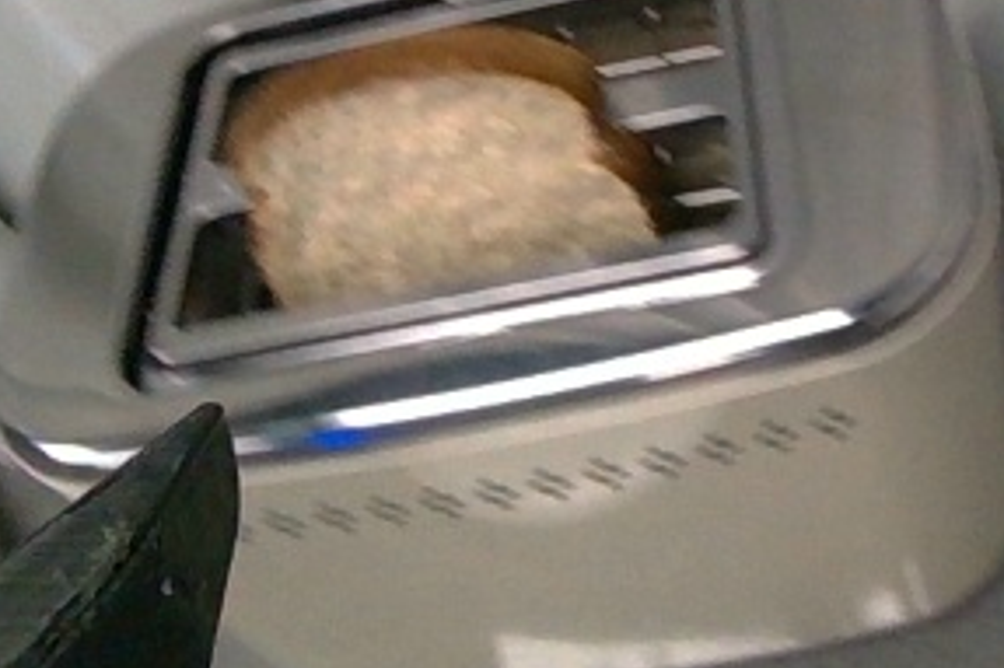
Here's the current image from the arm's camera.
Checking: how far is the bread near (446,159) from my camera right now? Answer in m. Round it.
approx. 0.33 m
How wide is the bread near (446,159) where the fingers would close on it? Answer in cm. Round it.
approx. 6 cm
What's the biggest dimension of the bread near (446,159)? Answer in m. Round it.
approx. 0.09 m
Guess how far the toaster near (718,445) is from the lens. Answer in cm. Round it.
approx. 32 cm
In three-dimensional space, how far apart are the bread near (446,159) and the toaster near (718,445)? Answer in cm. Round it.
approx. 9 cm
